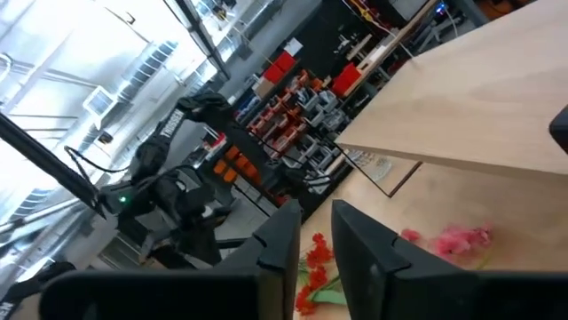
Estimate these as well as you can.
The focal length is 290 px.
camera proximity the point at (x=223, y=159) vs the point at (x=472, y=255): the point at (x=472, y=255)
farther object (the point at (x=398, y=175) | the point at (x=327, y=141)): the point at (x=327, y=141)
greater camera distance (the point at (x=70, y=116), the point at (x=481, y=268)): the point at (x=70, y=116)
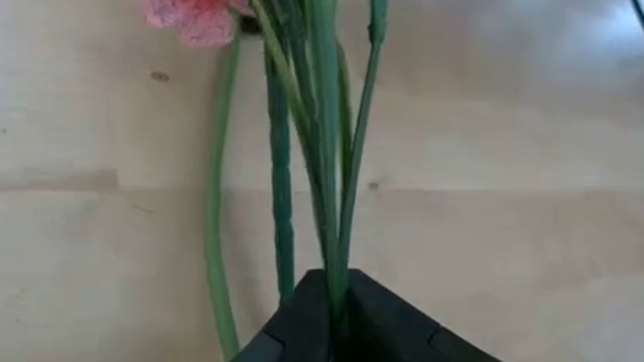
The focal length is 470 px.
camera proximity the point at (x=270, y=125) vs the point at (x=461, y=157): the point at (x=270, y=125)
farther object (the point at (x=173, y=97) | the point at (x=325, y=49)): the point at (x=173, y=97)
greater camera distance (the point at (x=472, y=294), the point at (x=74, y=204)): the point at (x=472, y=294)
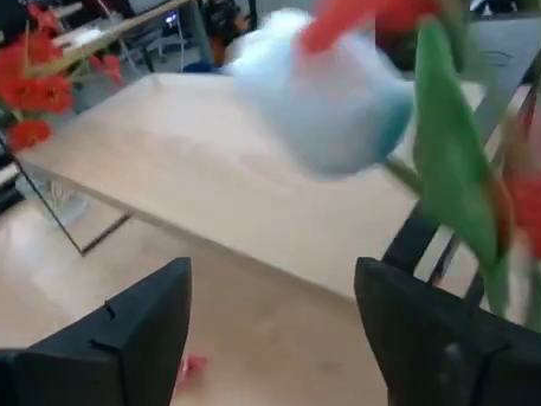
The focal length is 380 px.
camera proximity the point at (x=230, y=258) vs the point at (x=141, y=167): the point at (x=230, y=258)
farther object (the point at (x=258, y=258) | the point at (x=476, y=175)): the point at (x=258, y=258)
